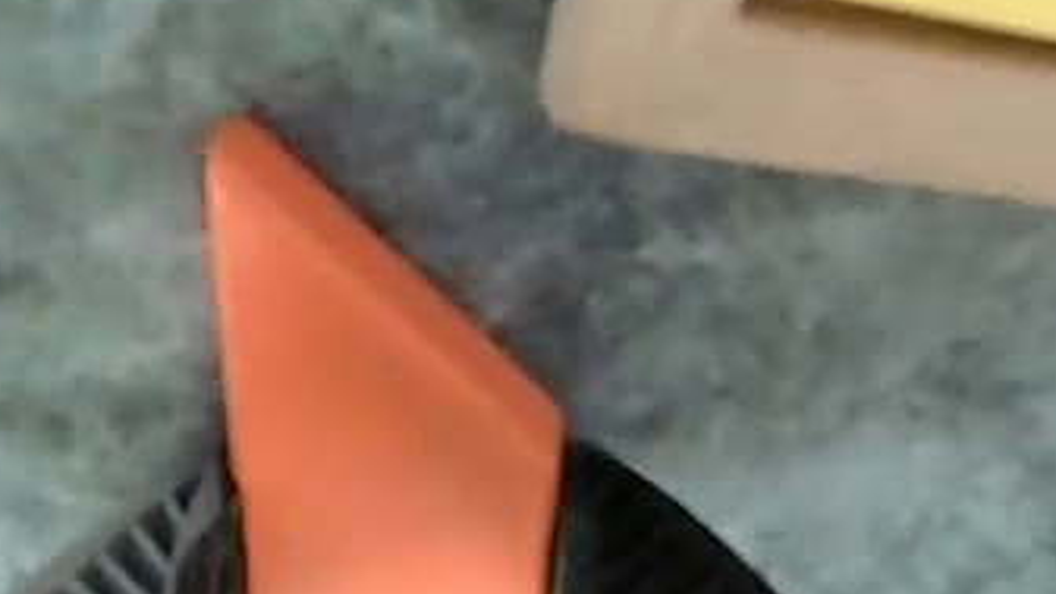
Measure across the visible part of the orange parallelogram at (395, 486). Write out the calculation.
Real size ≈ 2.4 cm
Endpoints: (245, 501), (561, 471)
Size in the image = √((561 - 245)² + (501 - 471)²) = 317 px
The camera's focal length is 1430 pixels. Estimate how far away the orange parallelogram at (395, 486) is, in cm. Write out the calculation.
Distance from the camera = focal length · real size / size in the image = 1430 · 2.4 / 317 = 10.8 cm
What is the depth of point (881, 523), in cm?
12.3
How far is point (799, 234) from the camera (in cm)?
10.4
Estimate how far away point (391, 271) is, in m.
0.098
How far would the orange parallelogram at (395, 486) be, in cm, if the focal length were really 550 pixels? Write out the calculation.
Distance from the camera = focal length · real size / size in the image = 550 · 2.4 / 317 = 4.2 cm
